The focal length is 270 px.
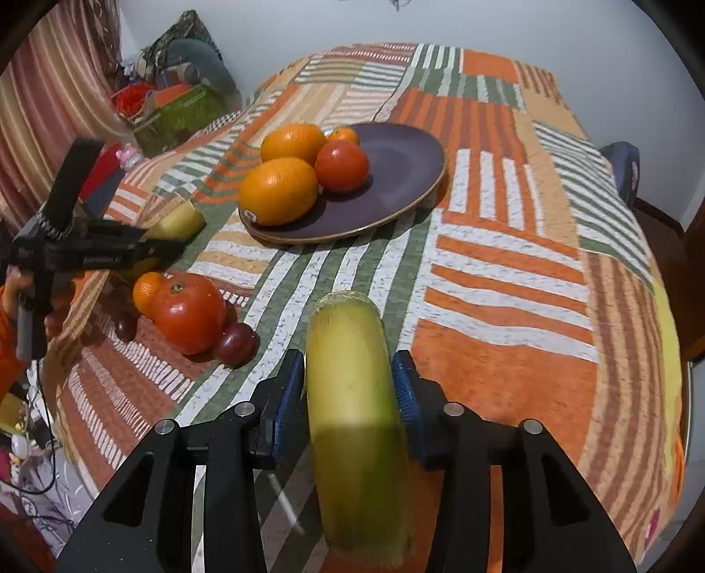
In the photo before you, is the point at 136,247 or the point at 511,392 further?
the point at 136,247

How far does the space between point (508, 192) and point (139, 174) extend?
0.518m

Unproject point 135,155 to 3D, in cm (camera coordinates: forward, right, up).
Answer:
(66.5, -74.9, 48.8)

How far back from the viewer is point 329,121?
328 millimetres

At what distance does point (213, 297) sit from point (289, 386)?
0.273 ft

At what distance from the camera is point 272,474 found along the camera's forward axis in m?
0.098

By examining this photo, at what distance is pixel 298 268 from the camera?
0.587 ft

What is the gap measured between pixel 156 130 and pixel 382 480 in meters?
1.707

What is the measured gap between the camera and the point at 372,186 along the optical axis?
21.6cm

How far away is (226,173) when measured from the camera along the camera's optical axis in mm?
308

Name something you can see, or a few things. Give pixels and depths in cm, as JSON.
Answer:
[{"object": "striped quilt", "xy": [506, 287], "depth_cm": 14.6}]

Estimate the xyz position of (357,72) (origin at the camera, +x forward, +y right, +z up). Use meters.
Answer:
(0.378, 0.024, 0.401)

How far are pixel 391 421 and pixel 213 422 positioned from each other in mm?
57

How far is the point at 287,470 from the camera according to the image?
3.90 inches

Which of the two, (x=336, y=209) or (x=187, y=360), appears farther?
(x=336, y=209)

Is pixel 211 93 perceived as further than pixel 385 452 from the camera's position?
Yes

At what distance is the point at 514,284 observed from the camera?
0.146 metres

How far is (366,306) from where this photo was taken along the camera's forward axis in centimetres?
11.5
